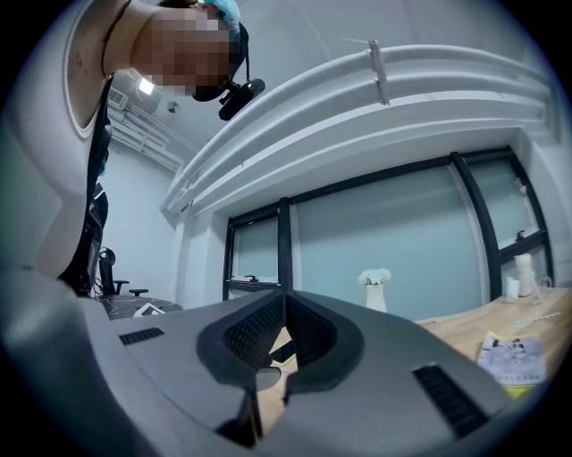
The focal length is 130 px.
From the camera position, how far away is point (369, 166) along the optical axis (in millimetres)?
889

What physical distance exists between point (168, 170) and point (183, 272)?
180.5cm

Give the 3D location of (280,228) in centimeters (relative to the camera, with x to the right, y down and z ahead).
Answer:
(-6.8, 3.8, 124.3)

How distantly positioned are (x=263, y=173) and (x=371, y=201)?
0.994 m

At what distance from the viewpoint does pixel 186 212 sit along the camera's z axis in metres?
1.722

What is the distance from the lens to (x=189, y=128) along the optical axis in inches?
65.93

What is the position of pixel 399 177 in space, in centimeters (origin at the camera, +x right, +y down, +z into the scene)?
(91.6, -38.9, 87.6)

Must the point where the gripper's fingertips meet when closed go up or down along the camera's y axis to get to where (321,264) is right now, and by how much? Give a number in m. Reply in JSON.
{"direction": "down", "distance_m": 0.269}

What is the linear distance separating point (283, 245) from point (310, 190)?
0.565 metres

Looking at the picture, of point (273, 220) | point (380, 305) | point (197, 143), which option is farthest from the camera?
point (197, 143)

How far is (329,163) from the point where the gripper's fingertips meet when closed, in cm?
97.2

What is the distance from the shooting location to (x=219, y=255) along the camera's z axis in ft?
4.922

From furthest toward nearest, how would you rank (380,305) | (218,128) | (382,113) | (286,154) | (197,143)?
(197,143), (218,128), (286,154), (382,113), (380,305)

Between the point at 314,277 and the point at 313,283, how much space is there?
0.170 ft

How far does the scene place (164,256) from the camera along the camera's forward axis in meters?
1.608

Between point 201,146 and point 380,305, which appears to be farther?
point 201,146

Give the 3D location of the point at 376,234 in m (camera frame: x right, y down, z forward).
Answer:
(0.655, 0.070, 0.884)

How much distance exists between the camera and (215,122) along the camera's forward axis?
5.523 ft

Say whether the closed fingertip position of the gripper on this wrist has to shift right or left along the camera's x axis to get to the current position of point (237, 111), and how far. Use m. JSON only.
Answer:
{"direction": "left", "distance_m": 0.089}

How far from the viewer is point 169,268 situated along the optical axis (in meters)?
1.618

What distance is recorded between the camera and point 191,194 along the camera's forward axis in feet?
4.689

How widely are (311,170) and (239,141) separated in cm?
118.4

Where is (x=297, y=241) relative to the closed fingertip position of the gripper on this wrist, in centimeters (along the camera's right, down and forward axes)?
(9.5, 9.8, 110.5)

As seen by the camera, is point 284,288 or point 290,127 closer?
point 290,127

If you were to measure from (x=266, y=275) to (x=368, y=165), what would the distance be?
1311mm

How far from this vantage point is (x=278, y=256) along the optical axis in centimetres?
117.2

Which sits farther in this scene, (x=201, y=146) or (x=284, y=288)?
(x=201, y=146)
